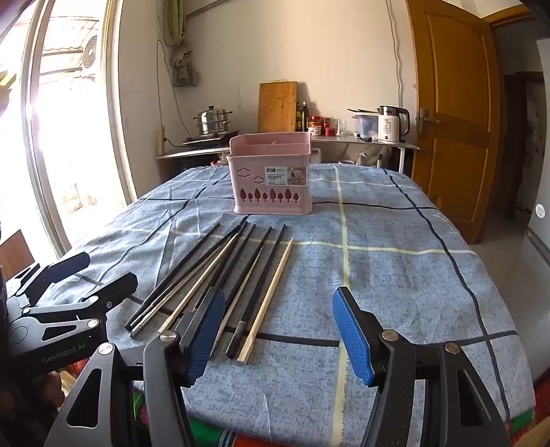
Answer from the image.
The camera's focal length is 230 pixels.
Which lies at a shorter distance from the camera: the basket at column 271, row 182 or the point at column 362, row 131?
the basket at column 271, row 182
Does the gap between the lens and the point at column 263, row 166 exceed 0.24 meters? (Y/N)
Y
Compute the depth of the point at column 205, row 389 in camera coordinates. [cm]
13.6 centimeters
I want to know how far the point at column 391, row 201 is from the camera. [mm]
436 millimeters
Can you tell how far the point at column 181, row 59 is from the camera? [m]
1.424 meters
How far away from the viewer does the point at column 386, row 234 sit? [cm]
31.9 centimeters
